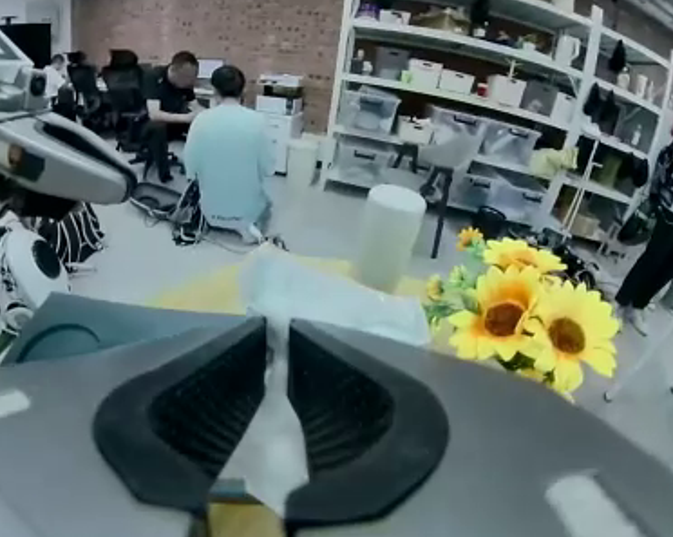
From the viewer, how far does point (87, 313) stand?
0.21 m

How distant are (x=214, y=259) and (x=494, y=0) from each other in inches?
110.07

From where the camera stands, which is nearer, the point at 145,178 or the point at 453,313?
the point at 453,313

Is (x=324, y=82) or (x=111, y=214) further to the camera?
(x=324, y=82)

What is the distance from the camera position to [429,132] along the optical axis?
1900 mm

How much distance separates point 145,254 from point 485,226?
7.822 feet

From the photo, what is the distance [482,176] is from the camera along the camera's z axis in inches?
80.87

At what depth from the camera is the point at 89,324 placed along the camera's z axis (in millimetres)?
207

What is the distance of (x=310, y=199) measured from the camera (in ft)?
7.28

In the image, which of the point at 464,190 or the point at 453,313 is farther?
the point at 464,190

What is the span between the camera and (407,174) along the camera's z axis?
5.994 ft

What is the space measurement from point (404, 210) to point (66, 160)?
0.973 feet

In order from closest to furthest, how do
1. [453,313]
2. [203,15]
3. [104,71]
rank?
[453,313]
[104,71]
[203,15]

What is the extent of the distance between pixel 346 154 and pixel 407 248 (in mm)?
2020

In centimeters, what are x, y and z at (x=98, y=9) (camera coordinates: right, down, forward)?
(-342.9, -358.5, 178.6)

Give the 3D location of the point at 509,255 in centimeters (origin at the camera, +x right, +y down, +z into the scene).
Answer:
(19.5, -0.5, 29.8)

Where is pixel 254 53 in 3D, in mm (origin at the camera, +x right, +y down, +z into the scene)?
(-820, -2266, 2192)

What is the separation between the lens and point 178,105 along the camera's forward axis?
1.63 metres

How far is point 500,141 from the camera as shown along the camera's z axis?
196.8cm

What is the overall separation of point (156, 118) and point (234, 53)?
4.848 ft

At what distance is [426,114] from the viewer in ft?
6.83

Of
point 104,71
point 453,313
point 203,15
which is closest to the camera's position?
point 453,313

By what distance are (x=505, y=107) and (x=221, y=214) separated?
2230 mm
